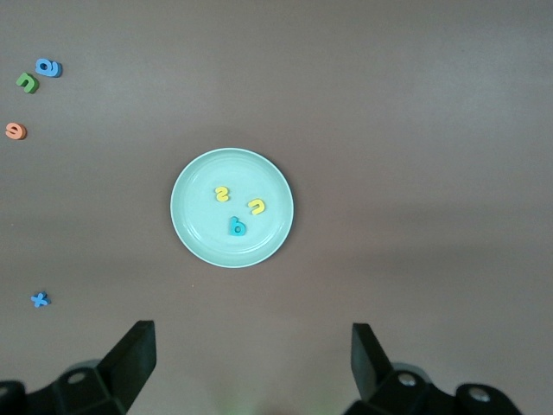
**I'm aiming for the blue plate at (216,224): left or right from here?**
Left

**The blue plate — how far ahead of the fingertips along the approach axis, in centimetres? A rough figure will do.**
Approximately 40 centimetres

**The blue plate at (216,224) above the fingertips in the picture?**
Yes

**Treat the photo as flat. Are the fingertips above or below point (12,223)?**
Below

